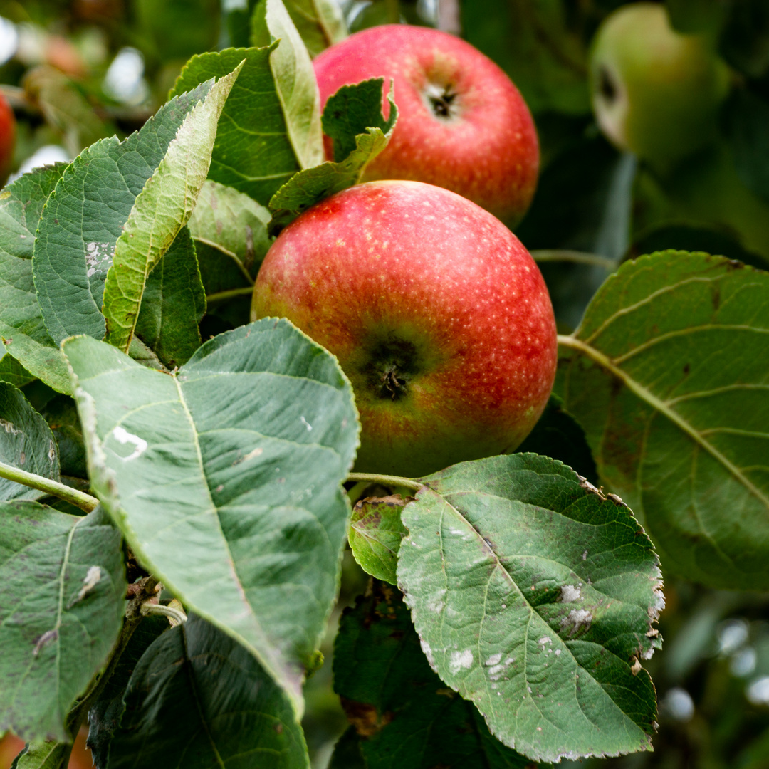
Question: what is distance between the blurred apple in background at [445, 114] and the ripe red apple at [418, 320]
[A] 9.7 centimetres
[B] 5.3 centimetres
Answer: [A] 9.7 centimetres

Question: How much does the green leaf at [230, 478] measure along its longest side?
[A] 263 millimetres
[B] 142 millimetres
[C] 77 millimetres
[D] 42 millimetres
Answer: [C] 77 millimetres

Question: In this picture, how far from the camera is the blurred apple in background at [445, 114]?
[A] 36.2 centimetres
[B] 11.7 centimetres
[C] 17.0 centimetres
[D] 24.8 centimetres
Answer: [A] 36.2 centimetres

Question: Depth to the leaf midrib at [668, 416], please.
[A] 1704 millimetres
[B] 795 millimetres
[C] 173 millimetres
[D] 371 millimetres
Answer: [D] 371 millimetres

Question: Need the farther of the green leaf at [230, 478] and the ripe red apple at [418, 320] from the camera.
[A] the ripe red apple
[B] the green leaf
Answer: [A] the ripe red apple

